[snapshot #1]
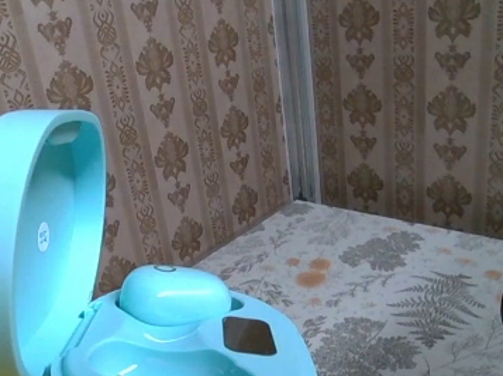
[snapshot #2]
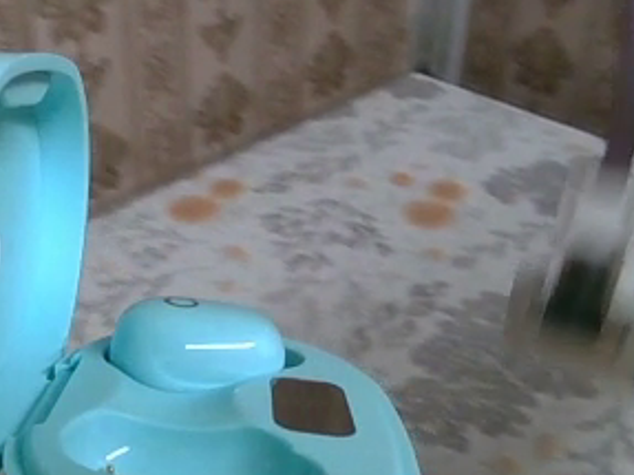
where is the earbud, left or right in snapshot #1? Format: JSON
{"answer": "left"}

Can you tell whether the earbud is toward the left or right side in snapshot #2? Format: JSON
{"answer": "left"}

